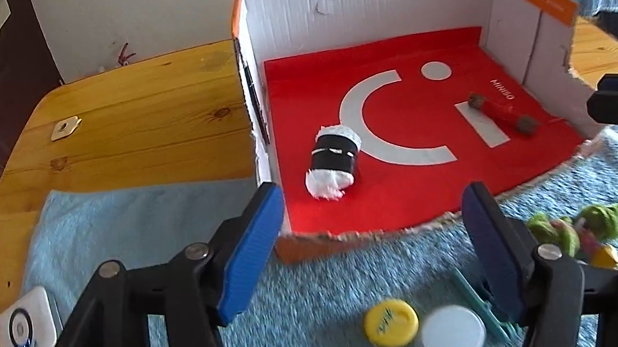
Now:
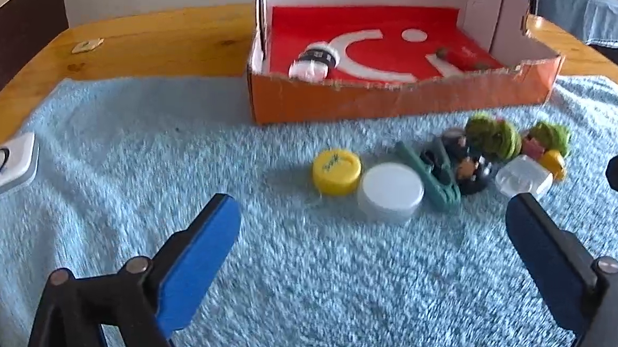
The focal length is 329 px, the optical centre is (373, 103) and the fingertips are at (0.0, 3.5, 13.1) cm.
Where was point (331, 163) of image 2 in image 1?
[385, 322]
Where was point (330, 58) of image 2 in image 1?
[350, 150]
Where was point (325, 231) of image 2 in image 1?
out of view
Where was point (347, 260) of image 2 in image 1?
out of view
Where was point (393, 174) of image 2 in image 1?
[452, 319]
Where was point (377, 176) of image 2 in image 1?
[436, 326]
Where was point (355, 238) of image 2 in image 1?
out of view
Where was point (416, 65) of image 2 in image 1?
[448, 128]
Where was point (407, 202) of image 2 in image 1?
out of view
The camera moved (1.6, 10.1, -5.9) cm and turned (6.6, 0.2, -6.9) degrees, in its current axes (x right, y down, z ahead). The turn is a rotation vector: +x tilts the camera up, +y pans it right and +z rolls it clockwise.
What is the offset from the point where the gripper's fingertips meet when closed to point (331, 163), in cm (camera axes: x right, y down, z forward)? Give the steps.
Match in image 1: (385, 322)
Lens distortion: too large to triangulate
Depth by eye ~ 19.8 cm
Right of the camera = (x - centre x) * depth / focal length = (331 - 373) * 19.8 / 329 = -2.5 cm
Down from the camera = (y - centre y) * depth / focal length = (163 - 103) * 19.8 / 329 = 3.6 cm
From the fingertips = (right, down, depth) - fingertips = (-2.5, 3.6, 19.8) - (0.0, 3.5, 13.1) = (-2.5, 0.1, 6.7) cm
Would closing now pinch that exact spot? no
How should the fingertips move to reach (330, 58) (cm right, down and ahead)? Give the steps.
Match in image 1: (350, 150)
Lens distortion: small
Corrected for the turn = (350, 150) rotated by (-6.6, -0.2, 6.9) degrees = (340, 186)
Parallax in y = 186 - 58 = 128 px
Pixels from centre = 186 - 103 = 83 px
Depth = (focal length * move down - pixels from centre * move ahead) / parallax = (329 * 10.1 - 83 * (-5.9)) / 128 = (3322.9 - (-489.7)) / 128 = 3812.6 / 128 = 29.8 cm
Right of the camera = (x - centre x) * depth / focal length = (330 - 373) * 29.8 / 329 = -3.9 cm
Down from the camera = (y - centre y) * depth / focal length = (58 - 103) * 29.8 / 329 = -4.1 cm
From the fingertips = (right, down, depth) - fingertips = (-3.9, -4.1, 29.8) - (0.0, 3.5, 13.1) = (-3.9, -7.6, 16.7) cm
Would closing now pinch that exact spot? no
